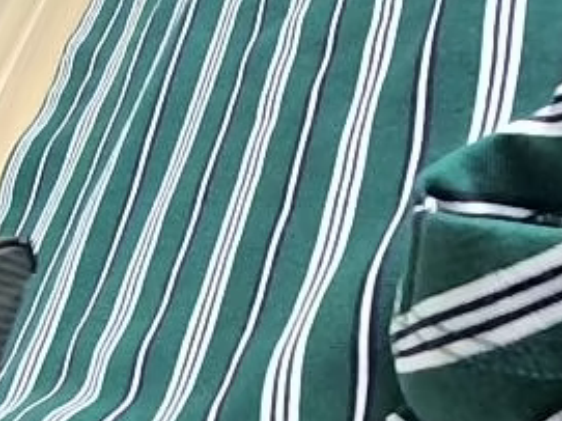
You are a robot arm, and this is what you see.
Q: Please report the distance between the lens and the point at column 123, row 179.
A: 9.3 in
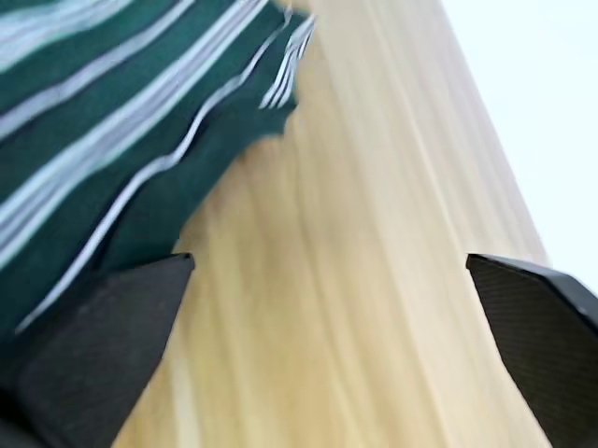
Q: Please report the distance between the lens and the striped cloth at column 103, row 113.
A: 4.6 in
